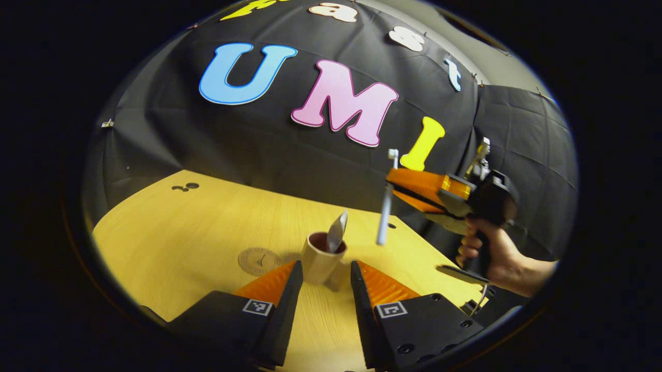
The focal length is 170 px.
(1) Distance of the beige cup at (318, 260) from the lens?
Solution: 257 millimetres.
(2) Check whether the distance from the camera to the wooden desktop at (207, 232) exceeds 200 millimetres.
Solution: Yes.
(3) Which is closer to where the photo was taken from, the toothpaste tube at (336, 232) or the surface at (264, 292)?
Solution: The surface at (264, 292).
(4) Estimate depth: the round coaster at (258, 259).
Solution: 294 millimetres.
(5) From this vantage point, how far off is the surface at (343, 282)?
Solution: 302 millimetres.
